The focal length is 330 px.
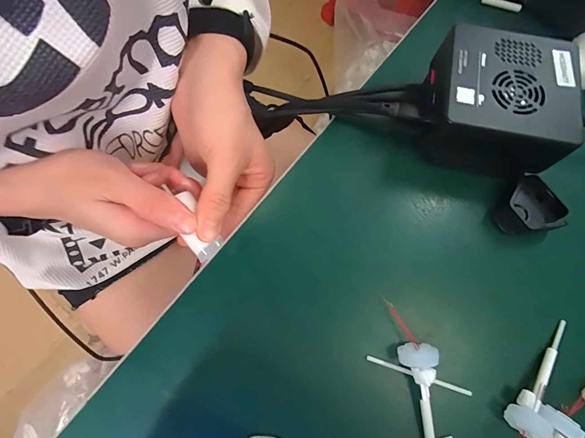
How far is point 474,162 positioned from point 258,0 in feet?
0.665

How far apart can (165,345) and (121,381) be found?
3.0 centimetres

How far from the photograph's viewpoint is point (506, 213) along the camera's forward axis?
20.0 centimetres

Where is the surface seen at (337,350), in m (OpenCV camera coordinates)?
(0.027, 0.078, 0.195)

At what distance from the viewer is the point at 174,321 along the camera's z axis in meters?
0.197

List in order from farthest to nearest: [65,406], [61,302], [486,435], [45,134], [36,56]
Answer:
[61,302] → [65,406] → [45,134] → [486,435] → [36,56]

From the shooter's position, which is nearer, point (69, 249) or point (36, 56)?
point (36, 56)

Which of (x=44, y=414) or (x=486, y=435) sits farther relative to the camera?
(x=44, y=414)

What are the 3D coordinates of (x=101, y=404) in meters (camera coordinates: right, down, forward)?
(-0.106, 0.104, 0.186)

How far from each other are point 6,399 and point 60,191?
3.162 feet

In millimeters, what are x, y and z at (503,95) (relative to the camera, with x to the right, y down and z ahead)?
(121, -71, 185)

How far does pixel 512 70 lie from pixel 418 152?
6.8cm

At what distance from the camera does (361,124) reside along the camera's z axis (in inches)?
9.03

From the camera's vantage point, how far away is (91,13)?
0.153 metres

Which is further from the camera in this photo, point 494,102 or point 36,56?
point 494,102

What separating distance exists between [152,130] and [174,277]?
23.7cm

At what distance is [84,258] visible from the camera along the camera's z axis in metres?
0.360

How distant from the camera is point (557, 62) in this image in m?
0.191

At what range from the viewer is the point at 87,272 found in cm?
37.8

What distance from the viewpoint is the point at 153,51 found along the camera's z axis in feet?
0.678

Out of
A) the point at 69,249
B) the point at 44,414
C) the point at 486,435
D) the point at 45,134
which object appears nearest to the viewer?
the point at 486,435

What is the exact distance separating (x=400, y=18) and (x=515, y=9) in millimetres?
654

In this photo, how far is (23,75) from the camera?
5.96 inches
